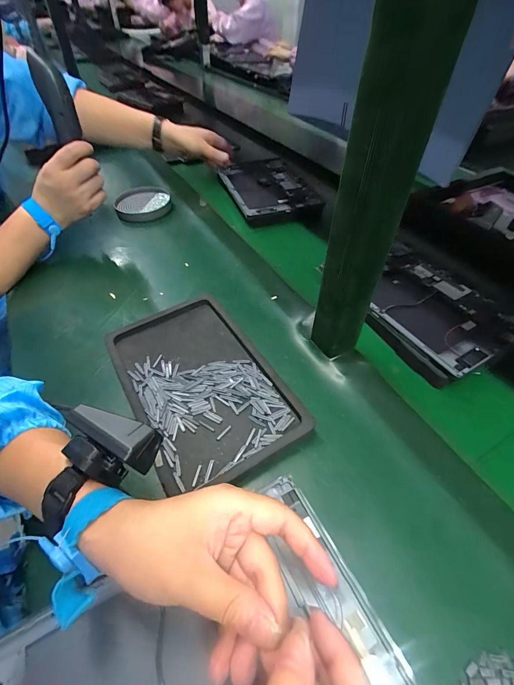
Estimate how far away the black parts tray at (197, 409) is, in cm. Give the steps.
Edges: (175, 306), (243, 476)
Real size ≈ 21.5 cm
Apparent size = √((243 − 175)² + (476 − 306)²) = 183 px
Focal length ≈ 330 px
Depth = focal length × real size ÷ apparent size = 330 × 21.5 ÷ 183 = 38.8 cm
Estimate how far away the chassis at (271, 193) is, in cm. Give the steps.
Edges: (218, 171), (322, 211)
Real size ≈ 24.7 cm
Apparent size = √((322 − 218)² + (211 − 171)²) = 111 px
Depth = focal length × real size ÷ apparent size = 330 × 24.7 ÷ 111 = 73.4 cm
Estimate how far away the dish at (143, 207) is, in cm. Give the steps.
Edges: (114, 209), (171, 200)
Real size ≈ 12.0 cm
Apparent size = √((171 − 114)² + (209 − 200)²) = 58 px
Depth = focal length × real size ÷ apparent size = 330 × 12.0 ÷ 58 = 68.3 cm
